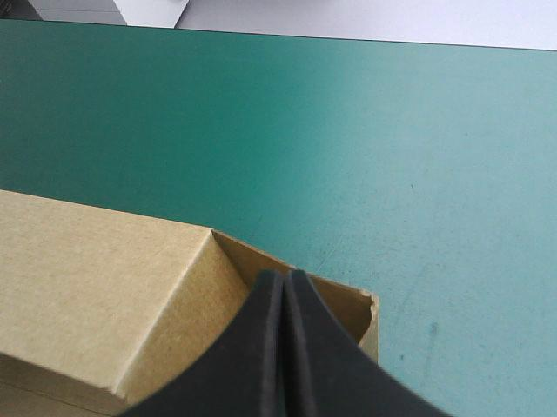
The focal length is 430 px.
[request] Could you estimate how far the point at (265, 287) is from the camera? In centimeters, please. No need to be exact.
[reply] 10 cm
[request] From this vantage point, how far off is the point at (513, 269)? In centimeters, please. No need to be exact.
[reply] 39 cm
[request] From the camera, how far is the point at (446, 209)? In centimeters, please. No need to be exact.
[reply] 43 cm
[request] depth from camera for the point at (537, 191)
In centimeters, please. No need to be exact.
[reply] 43 cm
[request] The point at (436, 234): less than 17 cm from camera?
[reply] no
